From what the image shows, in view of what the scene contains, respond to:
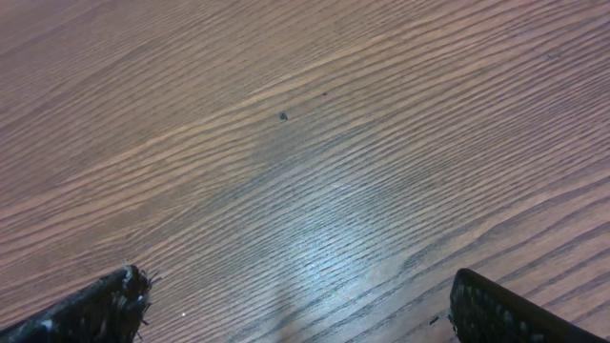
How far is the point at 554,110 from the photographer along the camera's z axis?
7.83 inches

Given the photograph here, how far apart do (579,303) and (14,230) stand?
38.2 cm

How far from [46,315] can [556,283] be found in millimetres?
212

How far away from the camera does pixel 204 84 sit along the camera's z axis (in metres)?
0.270

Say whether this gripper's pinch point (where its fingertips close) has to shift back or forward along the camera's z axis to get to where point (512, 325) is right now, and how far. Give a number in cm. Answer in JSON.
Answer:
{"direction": "back", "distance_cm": 2.5}

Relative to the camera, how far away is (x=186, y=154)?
242 millimetres

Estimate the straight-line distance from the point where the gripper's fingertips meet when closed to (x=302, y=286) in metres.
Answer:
0.097

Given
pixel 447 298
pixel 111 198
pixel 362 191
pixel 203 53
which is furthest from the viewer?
pixel 203 53

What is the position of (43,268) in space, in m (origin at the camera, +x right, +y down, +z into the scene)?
(-0.191, 0.072, 0.225)

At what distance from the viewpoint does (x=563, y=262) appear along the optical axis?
6.45 inches

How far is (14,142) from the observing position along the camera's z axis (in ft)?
0.946

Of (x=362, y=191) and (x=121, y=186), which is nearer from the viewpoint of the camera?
(x=362, y=191)

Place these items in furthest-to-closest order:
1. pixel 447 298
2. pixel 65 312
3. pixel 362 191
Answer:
pixel 362 191 → pixel 447 298 → pixel 65 312

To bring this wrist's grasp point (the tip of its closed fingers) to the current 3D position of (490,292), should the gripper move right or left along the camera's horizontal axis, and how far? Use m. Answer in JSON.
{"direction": "right", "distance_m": 0.048}

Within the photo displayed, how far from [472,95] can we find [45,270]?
0.332m

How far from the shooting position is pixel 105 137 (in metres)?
0.267

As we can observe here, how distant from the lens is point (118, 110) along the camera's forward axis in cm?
27.8

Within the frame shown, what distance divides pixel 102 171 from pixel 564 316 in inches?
12.61

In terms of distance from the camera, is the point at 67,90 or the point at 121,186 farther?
the point at 67,90

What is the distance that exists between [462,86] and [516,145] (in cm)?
5.5

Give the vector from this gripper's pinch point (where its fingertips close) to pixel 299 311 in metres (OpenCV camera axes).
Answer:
(-0.001, 0.047, 0.085)

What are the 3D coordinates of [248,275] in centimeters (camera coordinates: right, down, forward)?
(-3.4, 6.6, 19.4)

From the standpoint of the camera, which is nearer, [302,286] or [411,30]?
[302,286]

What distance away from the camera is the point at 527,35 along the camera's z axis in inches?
8.90

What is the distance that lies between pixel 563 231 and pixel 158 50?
34.9 cm

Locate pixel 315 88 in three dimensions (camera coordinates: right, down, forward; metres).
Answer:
(0.011, -0.065, 0.244)

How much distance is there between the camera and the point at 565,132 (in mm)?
192
